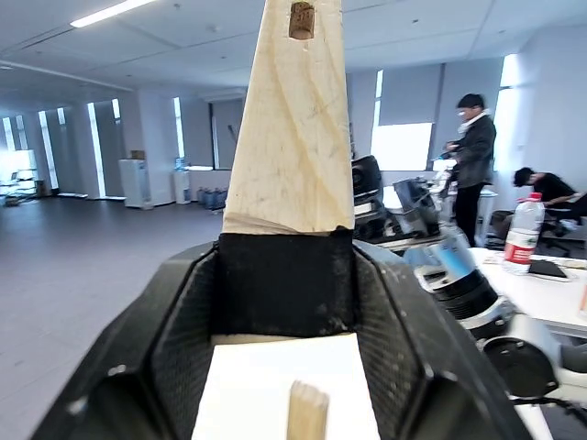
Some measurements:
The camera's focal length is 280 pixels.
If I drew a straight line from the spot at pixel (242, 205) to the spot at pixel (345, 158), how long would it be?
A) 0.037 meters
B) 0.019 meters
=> A
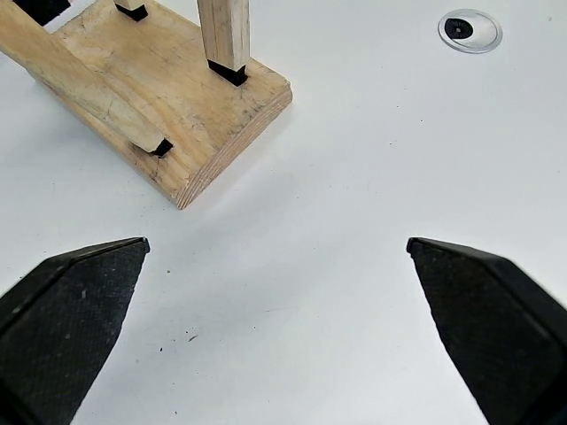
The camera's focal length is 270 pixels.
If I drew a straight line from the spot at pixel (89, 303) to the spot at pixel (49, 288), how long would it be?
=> 0.012 meters
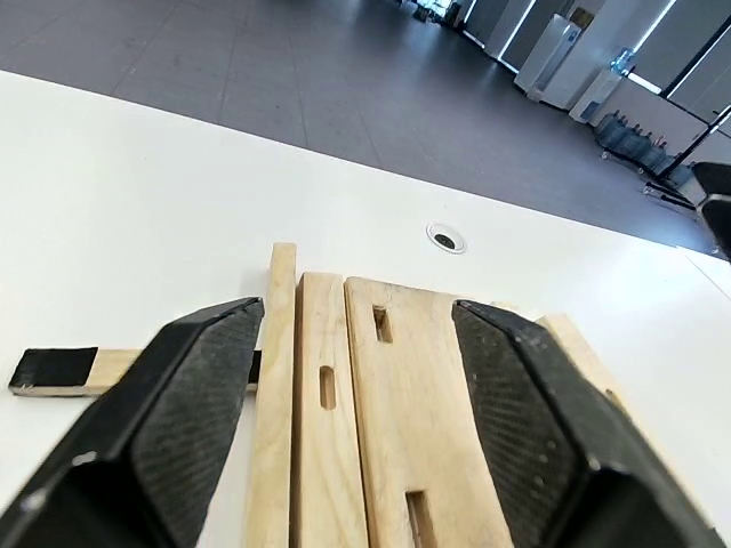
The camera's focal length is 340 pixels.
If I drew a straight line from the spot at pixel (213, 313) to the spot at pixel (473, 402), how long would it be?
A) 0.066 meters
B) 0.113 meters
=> A
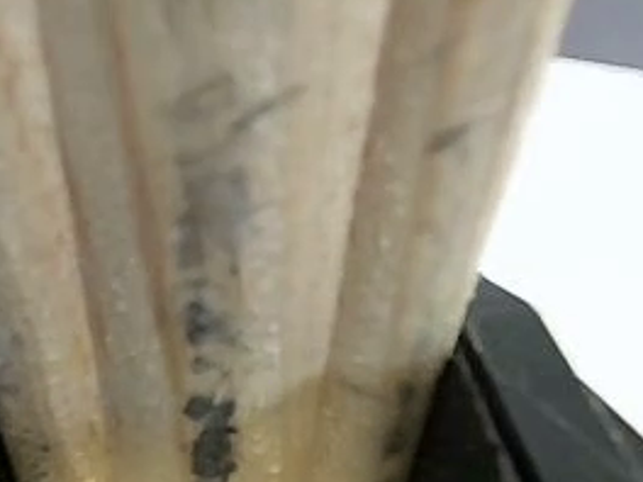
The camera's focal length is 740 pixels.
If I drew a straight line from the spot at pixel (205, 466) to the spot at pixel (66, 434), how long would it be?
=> 0.014 meters
